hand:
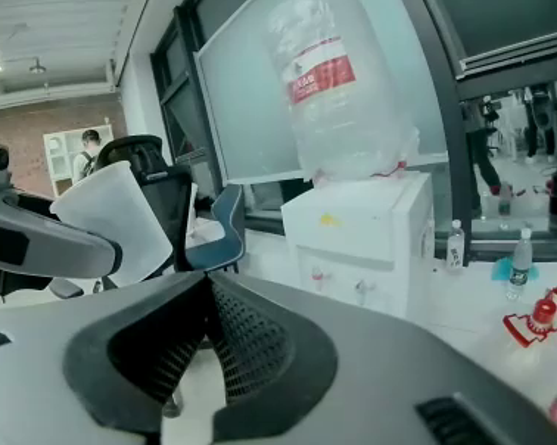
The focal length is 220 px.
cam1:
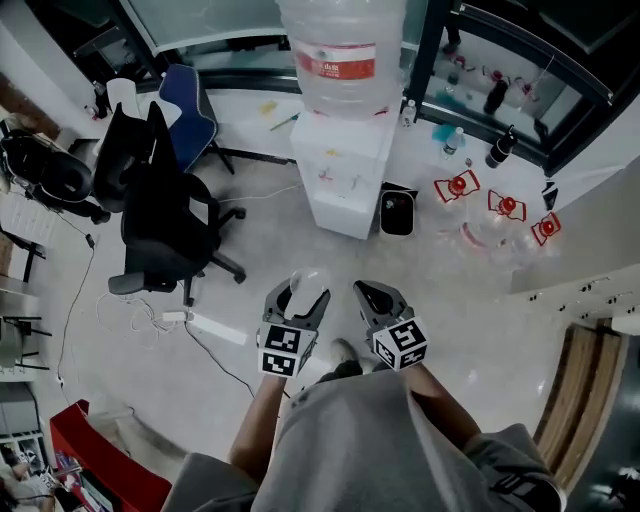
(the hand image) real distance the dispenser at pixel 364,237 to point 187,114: 218.2 centimetres
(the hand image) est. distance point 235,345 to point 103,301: 5.5 centimetres
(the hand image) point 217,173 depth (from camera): 186.8 centimetres
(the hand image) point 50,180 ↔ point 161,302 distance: 347.9 centimetres
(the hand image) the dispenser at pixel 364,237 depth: 44.5 centimetres
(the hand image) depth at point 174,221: 81.3 centimetres
